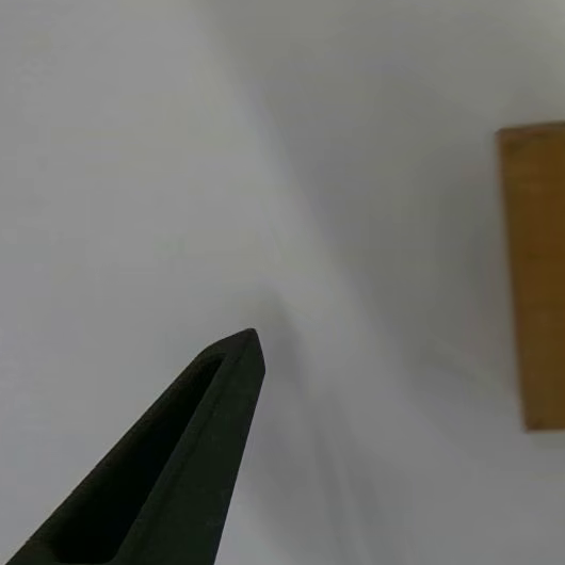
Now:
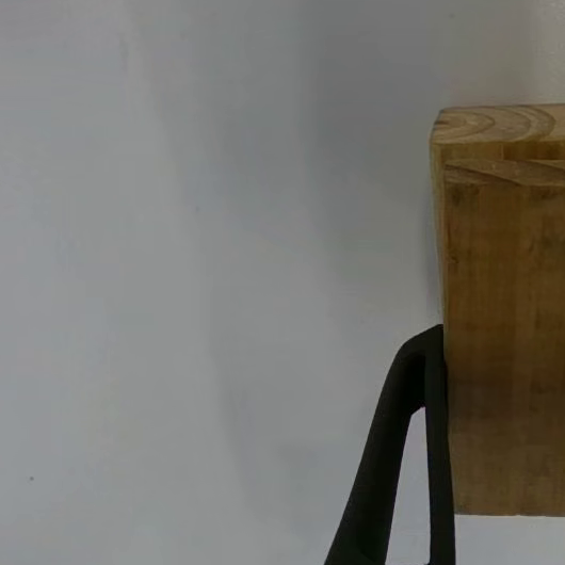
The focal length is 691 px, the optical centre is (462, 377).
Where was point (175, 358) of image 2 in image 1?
out of view
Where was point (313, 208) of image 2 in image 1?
out of view
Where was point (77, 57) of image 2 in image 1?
out of view
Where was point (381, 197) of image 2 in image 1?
out of view
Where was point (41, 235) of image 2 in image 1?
out of view
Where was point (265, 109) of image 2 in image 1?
out of view
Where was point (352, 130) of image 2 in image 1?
out of view
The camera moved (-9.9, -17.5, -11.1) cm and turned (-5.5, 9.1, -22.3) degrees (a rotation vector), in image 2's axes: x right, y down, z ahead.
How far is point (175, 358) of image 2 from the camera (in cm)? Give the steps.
Same point in image 1: out of view, so can't triangulate
Depth ≈ 22.8 cm
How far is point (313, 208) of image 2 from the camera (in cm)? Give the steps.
Same point in image 1: out of view, so can't triangulate
Depth ≈ 20.1 cm
